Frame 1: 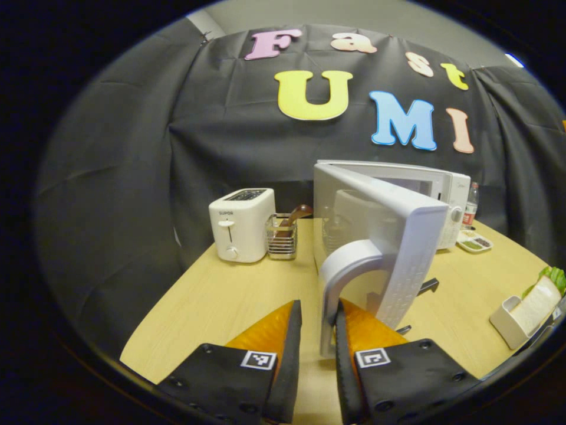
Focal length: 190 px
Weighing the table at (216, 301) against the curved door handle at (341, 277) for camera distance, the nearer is the curved door handle.
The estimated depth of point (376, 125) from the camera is 68.7 centimeters.
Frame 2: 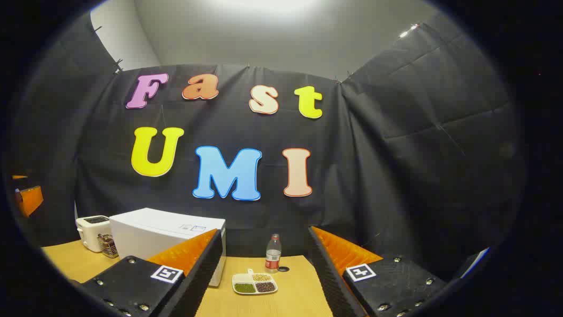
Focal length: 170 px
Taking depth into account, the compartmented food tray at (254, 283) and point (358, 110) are 117.6 centimeters apart.
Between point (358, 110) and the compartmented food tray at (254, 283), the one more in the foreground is the compartmented food tray at (254, 283).
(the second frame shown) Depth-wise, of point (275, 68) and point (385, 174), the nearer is point (385, 174).
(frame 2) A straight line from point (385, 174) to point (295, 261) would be 67.9 centimeters long.
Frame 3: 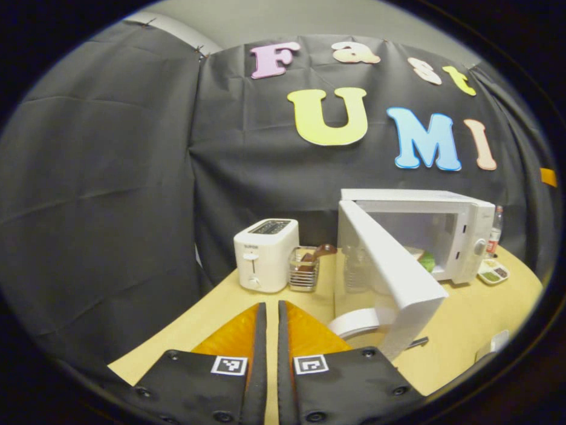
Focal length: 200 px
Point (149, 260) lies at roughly 60.8 centimeters from the camera.
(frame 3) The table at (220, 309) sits 39.9 centimeters from the camera.
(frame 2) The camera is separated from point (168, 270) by 5.9 centimeters.
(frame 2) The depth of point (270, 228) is 81.1 centimeters.
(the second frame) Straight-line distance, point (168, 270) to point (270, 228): 82.6 centimeters.
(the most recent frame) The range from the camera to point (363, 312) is 12.1 centimeters.
